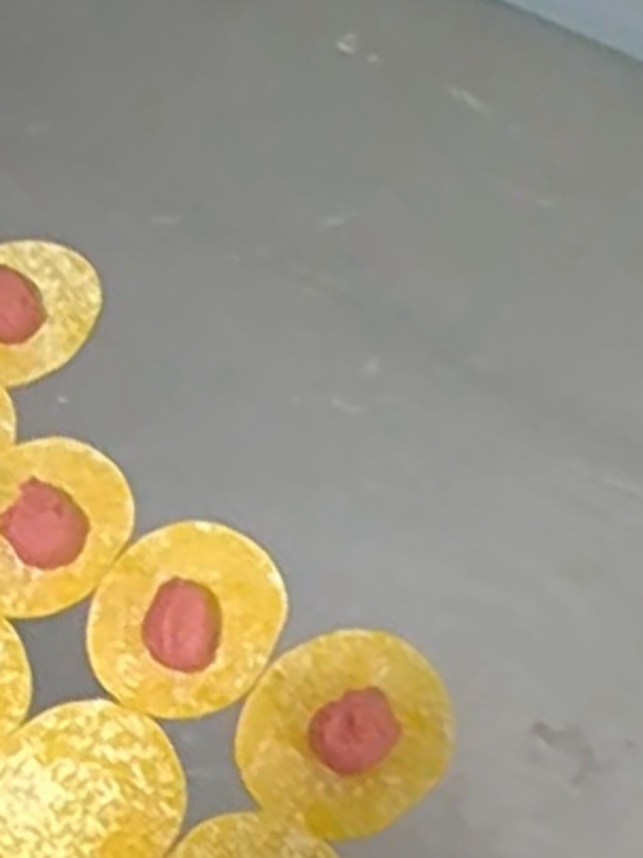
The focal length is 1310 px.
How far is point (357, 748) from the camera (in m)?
0.51
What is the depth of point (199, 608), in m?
0.54
